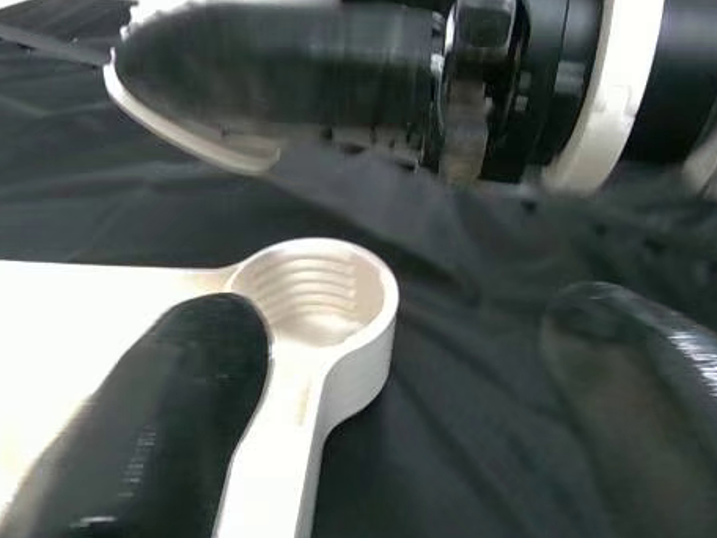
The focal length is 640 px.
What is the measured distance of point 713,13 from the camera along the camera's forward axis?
0.124m

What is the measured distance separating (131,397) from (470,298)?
21.9 cm

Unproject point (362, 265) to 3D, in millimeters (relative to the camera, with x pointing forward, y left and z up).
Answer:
(217, -1, 1)

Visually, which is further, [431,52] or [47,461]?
[431,52]

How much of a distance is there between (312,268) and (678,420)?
165mm

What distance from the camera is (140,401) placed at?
67 mm

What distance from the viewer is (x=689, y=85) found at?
0.126 metres

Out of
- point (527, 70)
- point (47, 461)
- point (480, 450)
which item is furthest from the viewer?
point (480, 450)

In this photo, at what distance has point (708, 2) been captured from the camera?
0.125 metres

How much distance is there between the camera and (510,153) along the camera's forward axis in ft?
0.425

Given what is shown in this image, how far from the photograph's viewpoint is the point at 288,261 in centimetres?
21.9

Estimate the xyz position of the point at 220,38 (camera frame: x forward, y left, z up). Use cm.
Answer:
(12.4, 2.7, 4.5)

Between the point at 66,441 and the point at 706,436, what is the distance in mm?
63

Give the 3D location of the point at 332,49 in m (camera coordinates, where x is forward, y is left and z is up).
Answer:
(0.121, 0.005, 0.042)

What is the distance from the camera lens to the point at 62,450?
61mm

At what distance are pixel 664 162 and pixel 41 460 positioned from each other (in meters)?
0.132

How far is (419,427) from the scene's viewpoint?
0.220 metres

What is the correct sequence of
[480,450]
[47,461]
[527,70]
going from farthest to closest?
[480,450] → [527,70] → [47,461]

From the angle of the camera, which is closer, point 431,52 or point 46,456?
point 46,456

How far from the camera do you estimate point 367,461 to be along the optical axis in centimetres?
20.8

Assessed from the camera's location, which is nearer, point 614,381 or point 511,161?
point 614,381
